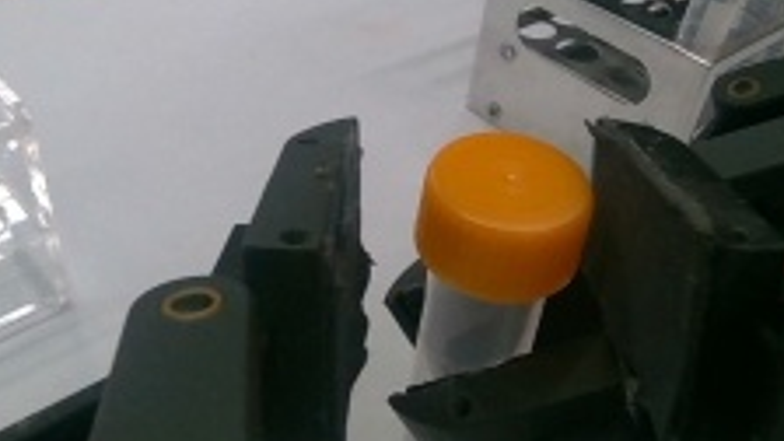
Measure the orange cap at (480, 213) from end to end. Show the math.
Actual size ≈ 2.0 cm
Edge pixels: (421, 201), (585, 234)
Apparent size = sqrt((585 - 421)^2 + (234 - 201)^2) = 167 px
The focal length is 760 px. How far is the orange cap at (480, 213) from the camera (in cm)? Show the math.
Depth = focal length * actual size / apparent size = 760 * 2.0 / 167 = 9.1 cm
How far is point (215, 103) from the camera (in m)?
0.340
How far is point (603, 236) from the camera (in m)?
0.096
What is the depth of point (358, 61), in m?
0.382
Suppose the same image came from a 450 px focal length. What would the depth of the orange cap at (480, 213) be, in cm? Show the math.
Depth = focal length * actual size / apparent size = 450 * 2.0 / 167 = 5.4 cm
